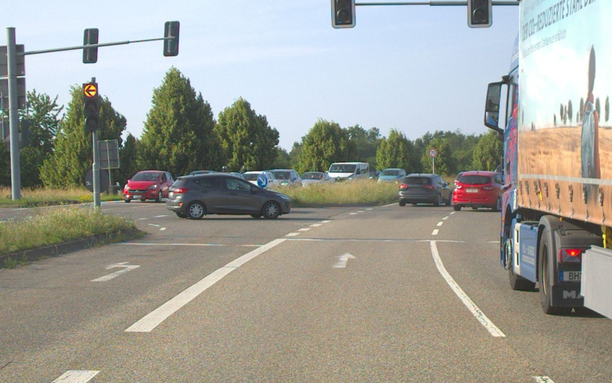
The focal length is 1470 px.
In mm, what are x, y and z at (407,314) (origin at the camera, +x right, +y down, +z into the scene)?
(1118, 1343, 16264)

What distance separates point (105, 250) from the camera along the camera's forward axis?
93.6 ft

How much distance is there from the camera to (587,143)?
14.3 m

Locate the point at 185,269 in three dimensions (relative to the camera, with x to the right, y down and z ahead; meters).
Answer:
(-1.92, 1.22, 23.28)

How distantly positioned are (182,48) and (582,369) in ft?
161

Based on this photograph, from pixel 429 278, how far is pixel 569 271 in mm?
6459

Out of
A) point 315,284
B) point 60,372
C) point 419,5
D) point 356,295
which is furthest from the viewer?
point 419,5

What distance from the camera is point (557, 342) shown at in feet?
45.2

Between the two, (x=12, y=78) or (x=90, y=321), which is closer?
(x=90, y=321)

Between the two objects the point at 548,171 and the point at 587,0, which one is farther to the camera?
the point at 548,171

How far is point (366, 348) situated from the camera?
13.0 metres

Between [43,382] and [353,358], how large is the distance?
291 centimetres

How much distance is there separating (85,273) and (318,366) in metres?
10.9

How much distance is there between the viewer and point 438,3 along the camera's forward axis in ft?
130

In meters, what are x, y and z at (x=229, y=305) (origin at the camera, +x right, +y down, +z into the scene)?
(-0.89, 1.33, 17.20)

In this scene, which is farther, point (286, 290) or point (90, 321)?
point (286, 290)

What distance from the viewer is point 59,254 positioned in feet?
86.0

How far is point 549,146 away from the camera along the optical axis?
53.8ft

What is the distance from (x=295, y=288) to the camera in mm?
19680

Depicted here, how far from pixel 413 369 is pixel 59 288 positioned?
8809mm

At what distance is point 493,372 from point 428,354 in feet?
3.43

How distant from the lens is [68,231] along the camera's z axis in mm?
29515

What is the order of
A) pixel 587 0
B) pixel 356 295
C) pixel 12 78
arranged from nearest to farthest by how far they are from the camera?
pixel 587 0 → pixel 356 295 → pixel 12 78
